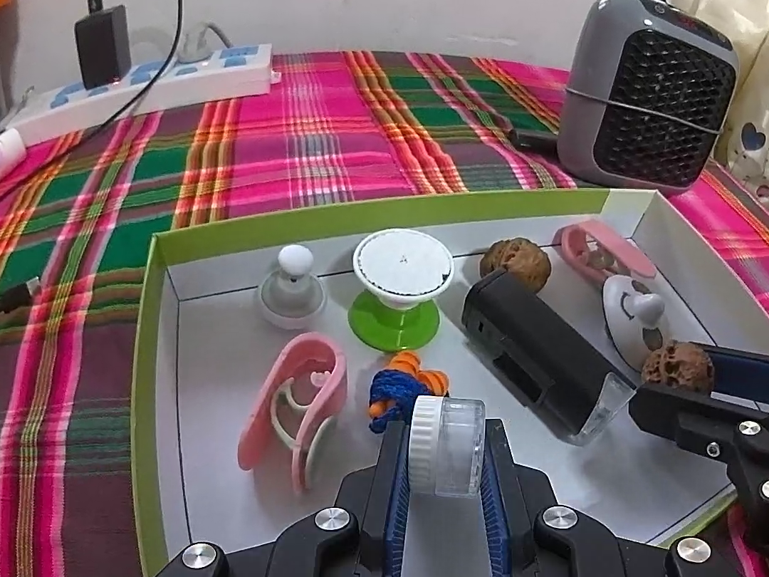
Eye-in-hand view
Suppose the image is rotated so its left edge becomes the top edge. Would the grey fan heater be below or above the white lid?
Below
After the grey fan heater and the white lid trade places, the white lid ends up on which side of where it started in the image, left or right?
Right
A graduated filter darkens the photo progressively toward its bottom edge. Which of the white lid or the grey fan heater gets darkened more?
The white lid
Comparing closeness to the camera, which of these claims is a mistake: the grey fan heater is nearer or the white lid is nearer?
The grey fan heater is nearer
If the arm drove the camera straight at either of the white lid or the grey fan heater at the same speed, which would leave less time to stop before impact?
The white lid
